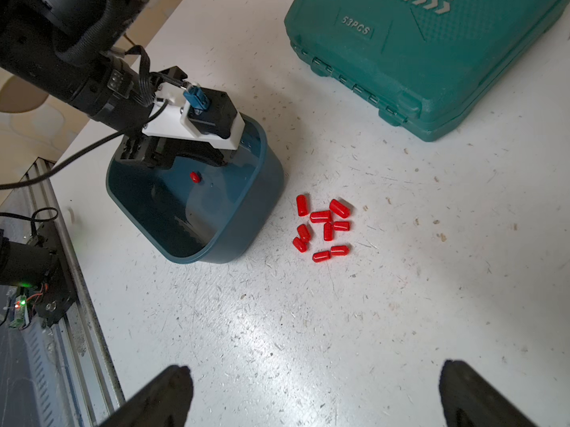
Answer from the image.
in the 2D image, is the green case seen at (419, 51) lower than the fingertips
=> No.
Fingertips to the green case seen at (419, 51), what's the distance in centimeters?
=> The Euclidean distance from the gripper fingertips to the green case is 26.7 centimeters.
